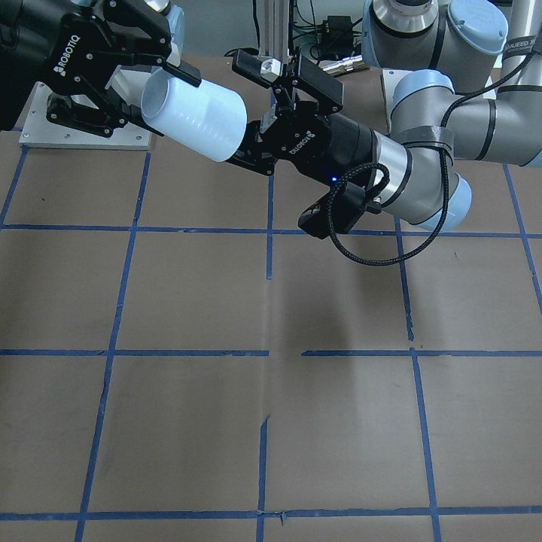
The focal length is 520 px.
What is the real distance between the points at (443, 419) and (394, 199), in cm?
40.1
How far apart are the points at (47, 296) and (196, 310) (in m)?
0.253
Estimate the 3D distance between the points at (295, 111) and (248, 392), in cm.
47.3
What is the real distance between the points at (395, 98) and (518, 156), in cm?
16.8
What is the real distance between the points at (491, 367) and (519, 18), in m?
0.517
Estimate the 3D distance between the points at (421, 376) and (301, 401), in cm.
19.8
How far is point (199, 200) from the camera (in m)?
0.995
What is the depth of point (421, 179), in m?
0.579
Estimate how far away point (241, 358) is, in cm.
84.1
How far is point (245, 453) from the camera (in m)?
0.770
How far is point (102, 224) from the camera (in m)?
0.956
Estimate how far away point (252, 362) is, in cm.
84.1
